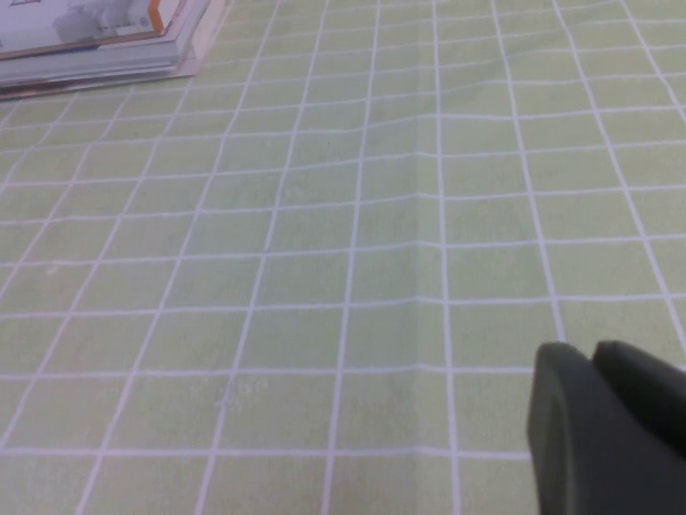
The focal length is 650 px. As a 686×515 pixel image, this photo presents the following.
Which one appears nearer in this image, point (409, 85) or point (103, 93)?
point (409, 85)

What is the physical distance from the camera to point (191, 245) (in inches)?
14.40

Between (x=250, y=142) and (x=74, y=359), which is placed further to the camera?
(x=250, y=142)

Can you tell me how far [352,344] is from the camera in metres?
0.293

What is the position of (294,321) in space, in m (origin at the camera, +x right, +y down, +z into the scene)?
(-0.019, 0.027, 0.310)

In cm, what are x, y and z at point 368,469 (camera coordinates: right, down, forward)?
(1.3, 7.7, 24.4)

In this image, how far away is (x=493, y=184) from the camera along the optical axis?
36.2cm

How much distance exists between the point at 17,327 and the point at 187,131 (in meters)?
0.186

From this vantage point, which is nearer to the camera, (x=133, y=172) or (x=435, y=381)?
(x=435, y=381)

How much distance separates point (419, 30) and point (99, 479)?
40.2 cm

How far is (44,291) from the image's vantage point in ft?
1.173

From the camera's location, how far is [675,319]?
10.76 inches

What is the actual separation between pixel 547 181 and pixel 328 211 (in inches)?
4.76

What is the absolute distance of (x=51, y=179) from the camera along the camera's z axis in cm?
44.0

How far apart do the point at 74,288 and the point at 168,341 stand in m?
0.078

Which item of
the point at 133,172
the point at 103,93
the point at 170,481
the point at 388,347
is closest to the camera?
the point at 170,481

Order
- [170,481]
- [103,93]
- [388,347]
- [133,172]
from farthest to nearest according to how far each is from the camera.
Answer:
[103,93]
[133,172]
[388,347]
[170,481]

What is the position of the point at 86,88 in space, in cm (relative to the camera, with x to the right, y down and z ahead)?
(-20.3, -14.4, 53.4)

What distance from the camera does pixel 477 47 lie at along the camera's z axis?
0.474 metres

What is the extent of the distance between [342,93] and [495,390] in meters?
0.273

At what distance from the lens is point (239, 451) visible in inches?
10.28

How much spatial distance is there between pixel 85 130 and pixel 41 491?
0.982ft

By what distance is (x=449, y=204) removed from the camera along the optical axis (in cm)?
35.5
